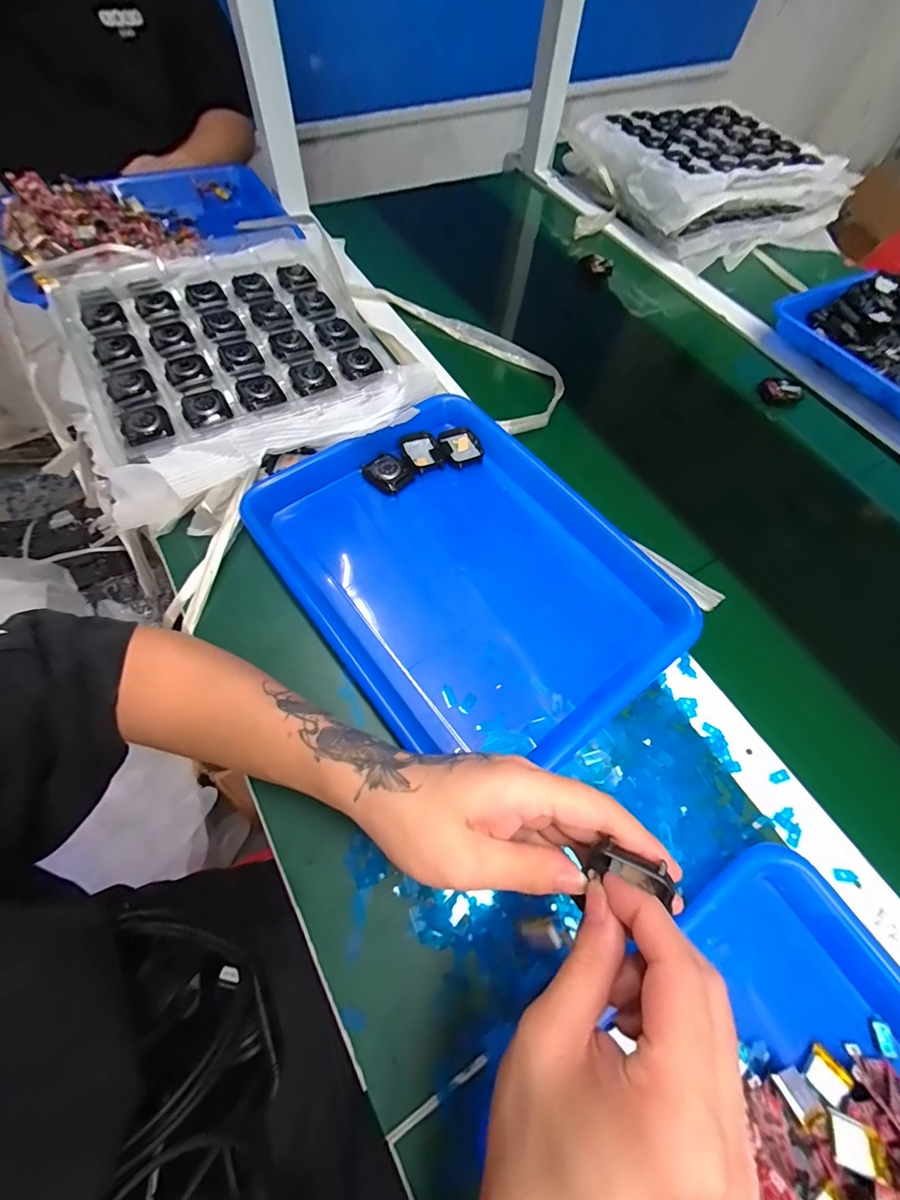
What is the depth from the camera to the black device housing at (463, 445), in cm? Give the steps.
Edge pixels: (452, 428), (468, 464)
Real span parallel to the image plane ≈ 3.9 cm
Apparent span = √((468 − 452)² + (464 − 428)²) = 39 px
Focal length ≈ 440 px
Distance = focal length × real span / apparent span = 440 × 3.9 / 39 = 44.0 cm
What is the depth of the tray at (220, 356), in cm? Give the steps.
Edge pixels: (77, 371), (345, 284)
Real span parallel to the image plane ≈ 30.8 cm
Apparent span = √((345 − 77)² + (371 − 284)²) = 282 px
Distance = focal length × real span / apparent span = 440 × 30.8 / 282 = 48.1 cm
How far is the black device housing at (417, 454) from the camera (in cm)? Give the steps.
Edge pixels: (410, 436), (425, 470)
Real span parallel to the image plane ≈ 3.7 cm
Apparent span = √((425 − 410)² + (470 − 436)²) = 37 px
Distance = focal length × real span / apparent span = 440 × 3.7 / 37 = 44.0 cm
